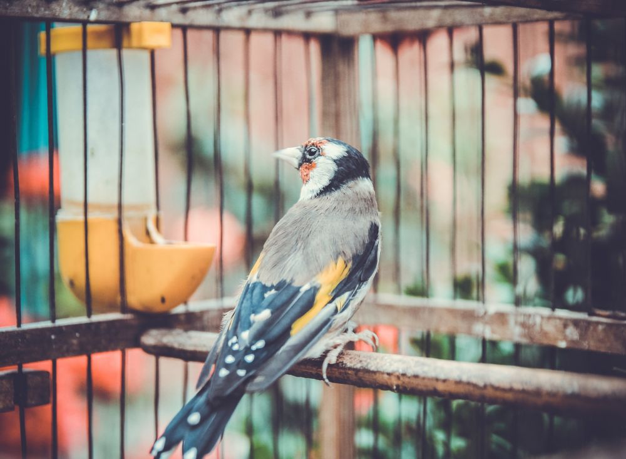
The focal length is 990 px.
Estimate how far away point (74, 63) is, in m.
0.378
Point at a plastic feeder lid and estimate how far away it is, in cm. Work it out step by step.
Pixel: (108, 37)
Opposite edges: (39, 41), (171, 33)
Apparent span = √((171 - 39)² + (41 - 33)²) = 132 px
Physical span ≈ 5.0 cm
Depth = focal length · physical span / apparent span = 990 · 5.0 / 132 = 37.5 cm
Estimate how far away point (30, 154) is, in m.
0.500
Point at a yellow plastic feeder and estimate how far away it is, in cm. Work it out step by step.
Pixel: (142, 238)
Opposite edges: (92, 27), (134, 308)
Apparent span = √((134 - 92)² + (308 - 27)²) = 284 px
Physical span ≈ 10.9 cm
Depth = focal length · physical span / apparent span = 990 · 10.9 / 284 = 38.0 cm
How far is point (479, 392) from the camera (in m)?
0.302
